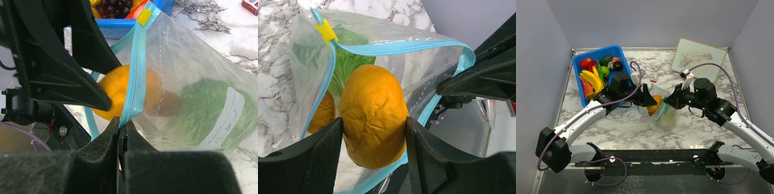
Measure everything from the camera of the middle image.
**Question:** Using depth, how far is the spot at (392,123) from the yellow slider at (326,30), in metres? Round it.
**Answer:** About 0.08 metres, straight-line.

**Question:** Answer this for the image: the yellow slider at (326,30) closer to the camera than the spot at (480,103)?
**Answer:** yes

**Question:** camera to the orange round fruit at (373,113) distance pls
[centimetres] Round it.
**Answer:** Roughly 12 centimetres from the viewpoint.

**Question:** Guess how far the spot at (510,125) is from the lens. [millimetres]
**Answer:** I'd estimate 1460 millimetres.

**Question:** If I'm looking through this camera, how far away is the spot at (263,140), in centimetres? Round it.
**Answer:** It's 26 centimetres away.

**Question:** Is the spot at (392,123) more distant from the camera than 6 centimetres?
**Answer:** yes

